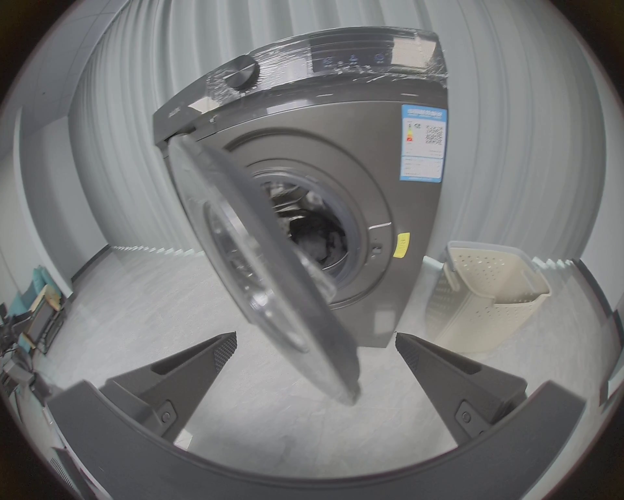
1. depth from camera for the machine at pixel (338, 130)
No need to be exact.
8 in
2. Pixel (335, 144) — depth? No need to be exact.
9 in
3. From the camera, how far is pixel (281, 106)? No need to be exact.
8 in
4. Let me know the depth of pixel (210, 301). No need to be exact.
34 in
